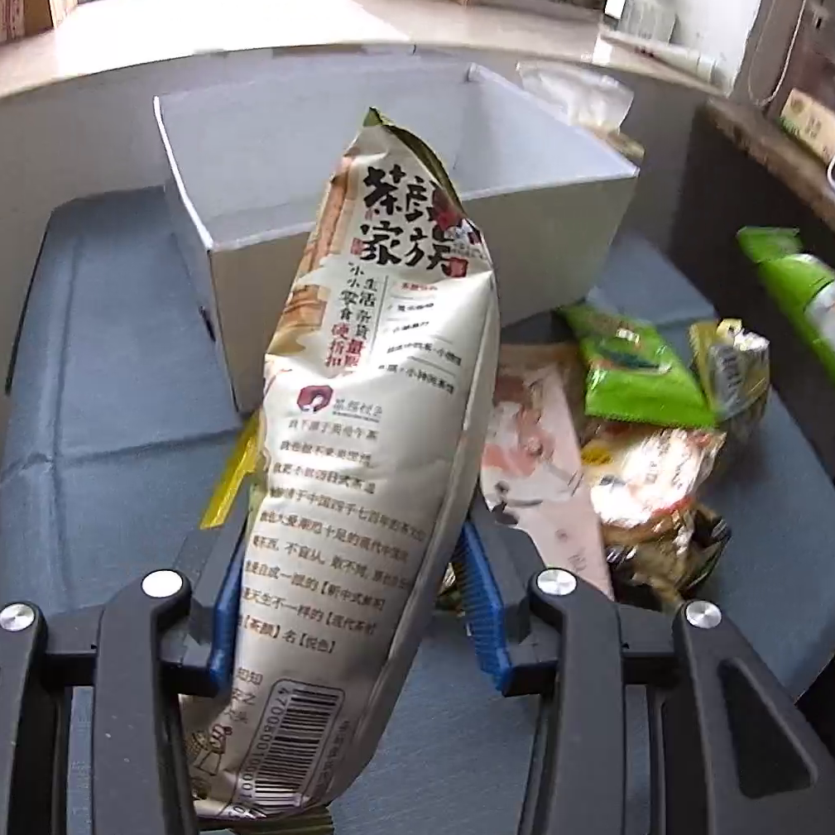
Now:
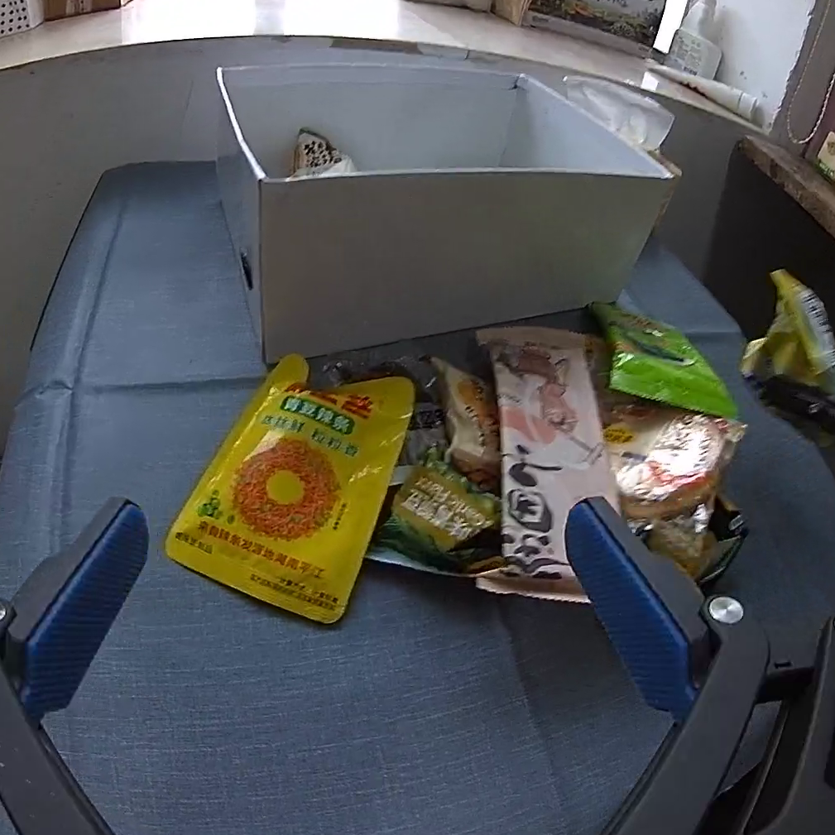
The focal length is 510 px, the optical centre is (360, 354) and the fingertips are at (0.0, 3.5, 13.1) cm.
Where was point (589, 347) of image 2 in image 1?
[562, 359]
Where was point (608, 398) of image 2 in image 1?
[584, 418]
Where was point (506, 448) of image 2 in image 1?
[485, 489]
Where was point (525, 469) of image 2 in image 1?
[505, 509]
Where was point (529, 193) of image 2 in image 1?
[488, 213]
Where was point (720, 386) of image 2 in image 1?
[696, 393]
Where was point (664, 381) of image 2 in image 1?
[640, 398]
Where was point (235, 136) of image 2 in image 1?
[178, 189]
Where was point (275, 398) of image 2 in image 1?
[251, 454]
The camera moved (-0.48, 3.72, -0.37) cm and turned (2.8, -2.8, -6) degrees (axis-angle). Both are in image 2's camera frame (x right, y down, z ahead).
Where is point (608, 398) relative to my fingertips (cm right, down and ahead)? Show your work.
In image 1: (584, 418)
Lens distortion: large, but it has little effect on this depth
Without the rotation = (584, 418) rotated by (-2.8, 2.8, 6) degrees = (607, 470)
Shift in y = 470 − 398 = 72 px
Pixels from centre = 470 − 354 = 116 px
Depth = (focal length × move down − pixels from centre × move ahead) ÷ shift = (510 × 3.72 − 116 × (-0.37)) ÷ 72 = (1897.2 − (-42.92)) ÷ 72 = 1940.12 ÷ 72 = 26.9 cm
Right of the camera ≈ 14.3 cm
Down from the camera ≈ 2.5 cm
Offset = (right, down, depth) − fingertips = (14.3, 2.5, 26.9) − (0.0, 3.5, 13.1) = (14.3, -1.0, 13.8) cm
Between the fingers? no
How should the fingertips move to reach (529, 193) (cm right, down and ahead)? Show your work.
In image 1: (488, 213)
Lens distortion: too large to triangulate
Estimated depth ≈ 26.6 cm
Right of the camera ≈ 9.5 cm
Down from the camera ≈ -9.1 cm
Offset = (right, down, depth) − fingertips = (9.5, -9.1, 26.6) − (0.0, 3.5, 13.1) = (9.5, -12.6, 13.5) cm
Between the fingers? no
